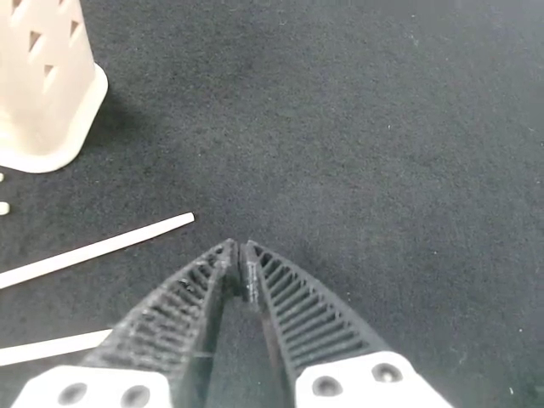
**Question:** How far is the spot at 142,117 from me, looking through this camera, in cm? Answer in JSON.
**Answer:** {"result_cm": 20.7}

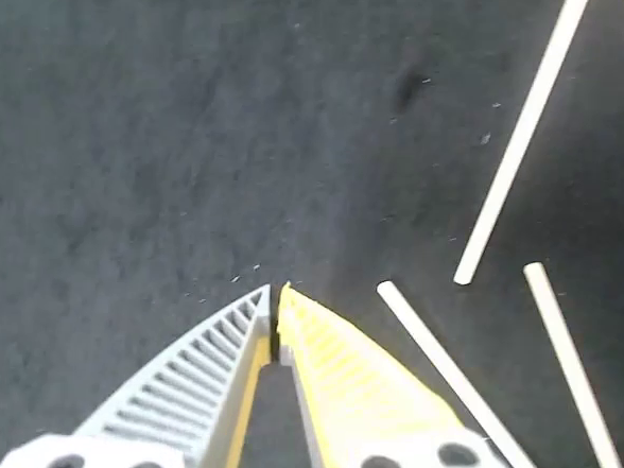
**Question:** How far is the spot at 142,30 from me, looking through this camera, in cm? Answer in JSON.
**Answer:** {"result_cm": 22.5}

